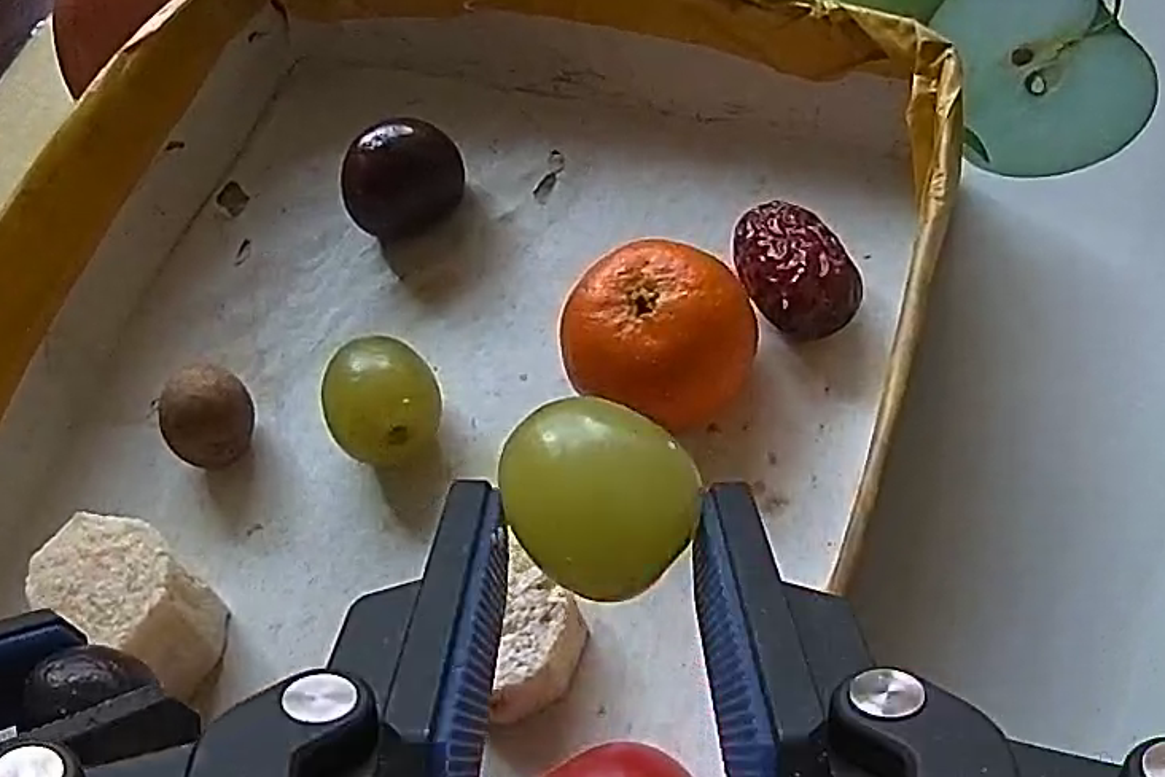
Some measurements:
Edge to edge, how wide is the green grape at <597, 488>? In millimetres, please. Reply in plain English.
The width across the green grape at <597, 488> works out to 25 millimetres.
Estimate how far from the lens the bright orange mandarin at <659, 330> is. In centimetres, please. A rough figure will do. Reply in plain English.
From the lens, the bright orange mandarin at <659, 330> is about 17 centimetres away.
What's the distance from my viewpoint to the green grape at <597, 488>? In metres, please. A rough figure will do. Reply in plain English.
The camera is separated from the green grape at <597, 488> by 0.11 metres.
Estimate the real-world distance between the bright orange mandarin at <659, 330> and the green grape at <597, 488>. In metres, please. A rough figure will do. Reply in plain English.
The actual distance between the bright orange mandarin at <659, 330> and the green grape at <597, 488> is close to 0.06 metres.
